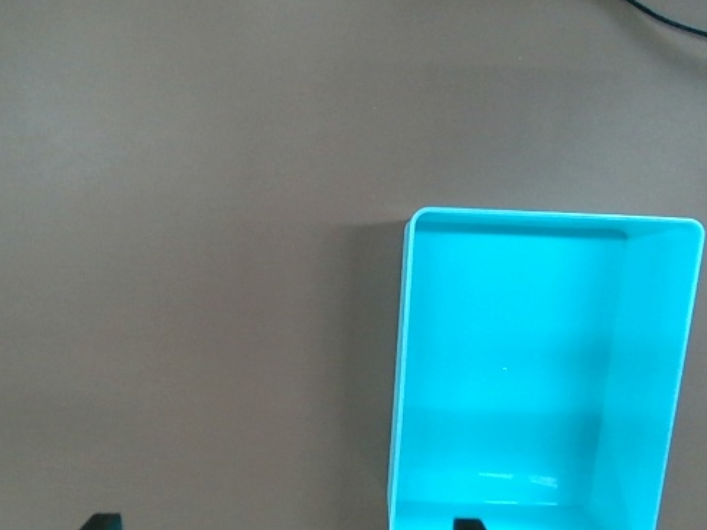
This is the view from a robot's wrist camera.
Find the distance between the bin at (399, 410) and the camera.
48.4 centimetres
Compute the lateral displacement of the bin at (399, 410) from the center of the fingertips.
7.4 centimetres to the right
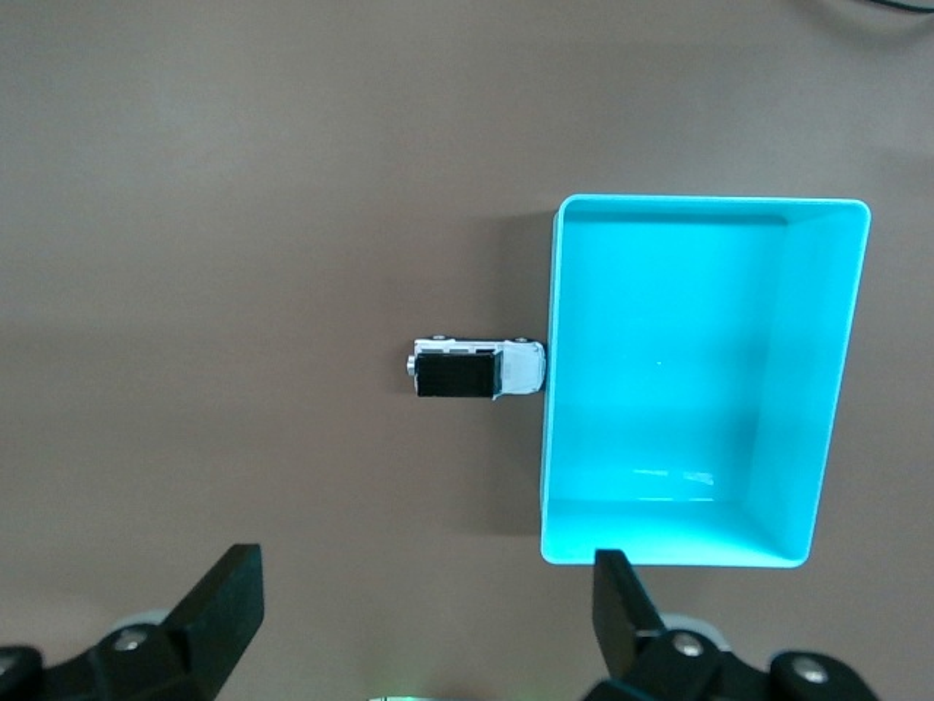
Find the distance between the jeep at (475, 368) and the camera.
51.6 centimetres
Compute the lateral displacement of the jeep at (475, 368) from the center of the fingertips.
1.8 centimetres to the right
